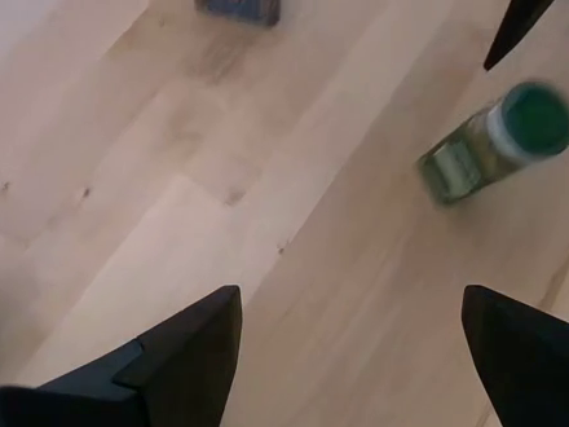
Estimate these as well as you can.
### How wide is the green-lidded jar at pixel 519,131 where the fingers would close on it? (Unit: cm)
3.9cm

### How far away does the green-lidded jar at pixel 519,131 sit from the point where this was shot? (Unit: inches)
8.8in

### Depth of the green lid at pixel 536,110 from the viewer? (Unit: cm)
22.5cm

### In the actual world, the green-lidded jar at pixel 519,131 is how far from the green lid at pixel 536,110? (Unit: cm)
1.6cm

